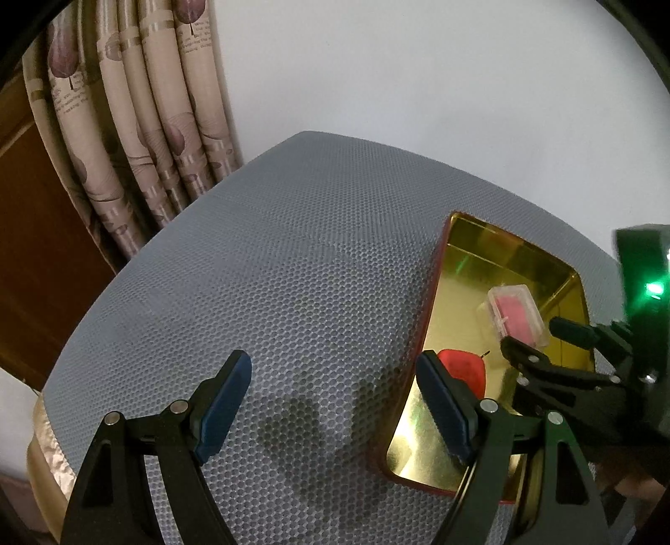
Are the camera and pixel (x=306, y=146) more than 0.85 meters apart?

No.

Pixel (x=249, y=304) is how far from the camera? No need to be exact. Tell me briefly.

Roughly 0.22 meters from the viewpoint.

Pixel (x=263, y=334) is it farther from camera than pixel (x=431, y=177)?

No.

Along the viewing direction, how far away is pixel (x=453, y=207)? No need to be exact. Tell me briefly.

About 0.30 meters from the camera.

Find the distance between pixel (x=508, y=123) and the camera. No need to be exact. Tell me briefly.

Depth: 0.27 meters.

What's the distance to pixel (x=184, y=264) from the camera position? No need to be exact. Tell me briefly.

About 0.25 meters from the camera.

